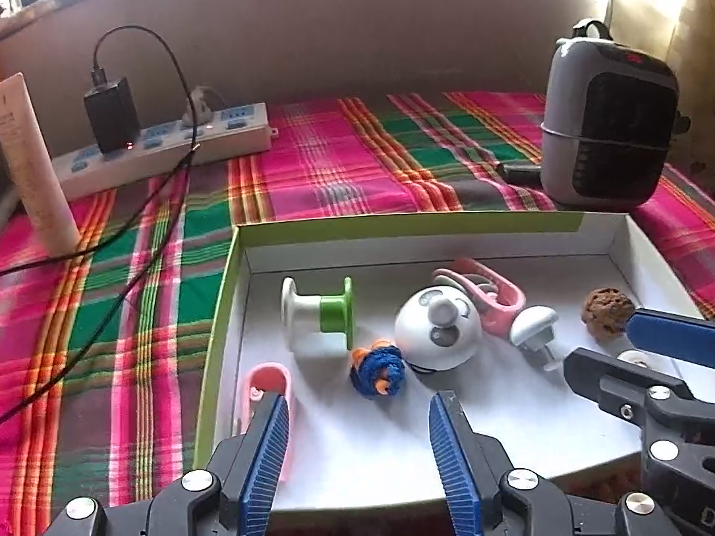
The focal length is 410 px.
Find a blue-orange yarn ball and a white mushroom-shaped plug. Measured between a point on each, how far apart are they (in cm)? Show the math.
Blue-orange yarn ball: pixel (378, 369), depth: about 16.8 cm
White mushroom-shaped plug: pixel (536, 333), depth: about 17.9 cm
Difference in the image plane: about 7.7 cm
Depth difference = 17.9 - 16.8 = 1.1 cm
Distance = sqrt(difference in the image plane^2 + depth difference^2) = sqrt(7.7^2 + 1.1^2) = 7.8 cm
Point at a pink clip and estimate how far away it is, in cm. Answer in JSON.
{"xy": [484, 294], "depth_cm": 19.4}
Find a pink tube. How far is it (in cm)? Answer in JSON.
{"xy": [32, 162], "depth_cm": 20.6}
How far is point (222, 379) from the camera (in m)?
0.161
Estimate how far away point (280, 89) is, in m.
0.467
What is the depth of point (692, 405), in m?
0.083
